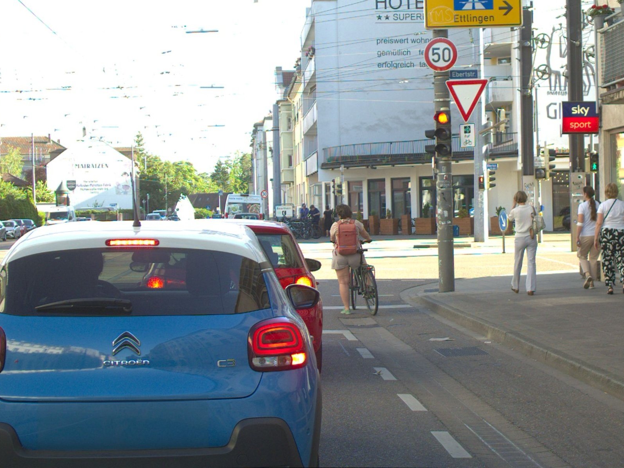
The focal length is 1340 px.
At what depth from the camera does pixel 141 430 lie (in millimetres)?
5530

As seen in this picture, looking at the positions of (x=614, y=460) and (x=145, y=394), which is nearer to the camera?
(x=145, y=394)

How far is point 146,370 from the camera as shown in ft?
18.4

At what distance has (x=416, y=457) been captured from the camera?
8.55m

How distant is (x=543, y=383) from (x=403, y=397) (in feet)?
4.55

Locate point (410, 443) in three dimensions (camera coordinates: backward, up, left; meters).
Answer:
(-8.98, -1.40, -0.66)

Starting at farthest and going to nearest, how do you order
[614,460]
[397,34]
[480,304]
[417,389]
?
[397,34], [480,304], [417,389], [614,460]

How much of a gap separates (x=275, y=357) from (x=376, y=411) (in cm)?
481

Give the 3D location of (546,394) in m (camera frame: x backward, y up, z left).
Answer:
(-10.96, -1.31, -1.93)

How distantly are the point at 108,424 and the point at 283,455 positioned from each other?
2.44ft

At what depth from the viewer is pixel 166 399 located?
558 centimetres

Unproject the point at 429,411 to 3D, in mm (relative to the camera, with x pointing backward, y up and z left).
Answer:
(-10319, -1363, -904)

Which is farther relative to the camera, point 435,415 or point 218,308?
point 435,415

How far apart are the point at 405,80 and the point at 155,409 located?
69.2 meters

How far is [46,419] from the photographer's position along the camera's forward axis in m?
5.52

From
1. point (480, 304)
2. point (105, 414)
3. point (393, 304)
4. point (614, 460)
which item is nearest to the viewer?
point (105, 414)

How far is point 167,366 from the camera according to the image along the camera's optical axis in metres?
5.58

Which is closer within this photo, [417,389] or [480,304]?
[417,389]

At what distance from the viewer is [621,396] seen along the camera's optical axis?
35.2ft

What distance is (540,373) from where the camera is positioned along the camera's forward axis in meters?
12.4

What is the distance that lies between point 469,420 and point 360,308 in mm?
10427

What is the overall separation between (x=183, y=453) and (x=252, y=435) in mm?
292

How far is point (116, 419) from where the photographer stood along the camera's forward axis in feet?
18.1
